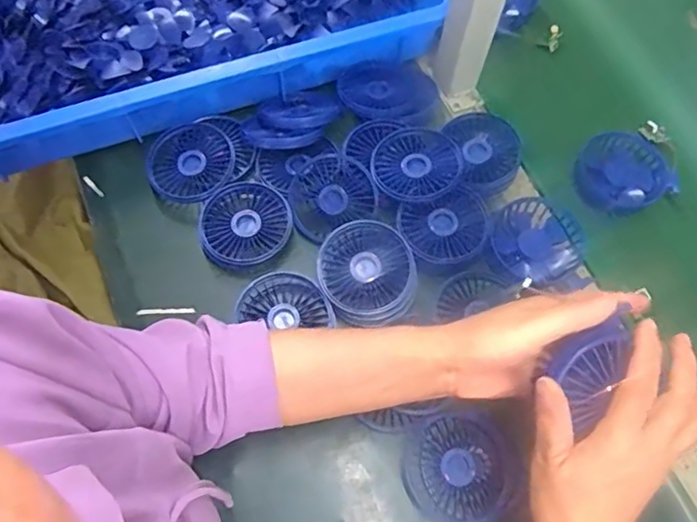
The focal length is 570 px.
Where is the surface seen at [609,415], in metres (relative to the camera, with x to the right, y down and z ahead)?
(0.164, 0.097, 0.356)

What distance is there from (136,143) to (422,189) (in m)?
0.311

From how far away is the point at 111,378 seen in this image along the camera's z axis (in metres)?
0.323

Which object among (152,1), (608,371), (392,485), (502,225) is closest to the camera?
(608,371)

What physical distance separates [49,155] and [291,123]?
0.245 m

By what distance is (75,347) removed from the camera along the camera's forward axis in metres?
0.305

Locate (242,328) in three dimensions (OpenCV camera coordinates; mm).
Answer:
(-85, 55, 454)

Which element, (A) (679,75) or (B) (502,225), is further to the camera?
(A) (679,75)

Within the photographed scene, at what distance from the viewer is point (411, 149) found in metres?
0.569

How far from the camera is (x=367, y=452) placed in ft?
1.609

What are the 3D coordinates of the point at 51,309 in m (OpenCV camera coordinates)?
(-0.153, 0.025, 0.292)

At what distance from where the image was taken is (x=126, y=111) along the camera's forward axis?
1.784 feet

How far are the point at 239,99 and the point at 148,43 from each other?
0.112 meters

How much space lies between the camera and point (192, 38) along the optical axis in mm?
590

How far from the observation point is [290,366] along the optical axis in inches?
16.39

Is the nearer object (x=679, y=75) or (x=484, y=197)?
(x=484, y=197)

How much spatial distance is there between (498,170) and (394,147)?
107mm

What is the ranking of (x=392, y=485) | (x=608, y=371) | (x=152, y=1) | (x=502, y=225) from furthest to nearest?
(x=152, y=1)
(x=502, y=225)
(x=392, y=485)
(x=608, y=371)

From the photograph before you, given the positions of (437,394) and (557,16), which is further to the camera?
(557,16)

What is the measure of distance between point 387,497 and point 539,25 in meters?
0.547

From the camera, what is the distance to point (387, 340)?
40.5cm

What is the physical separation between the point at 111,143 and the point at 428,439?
0.432 m

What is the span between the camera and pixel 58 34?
0.574m
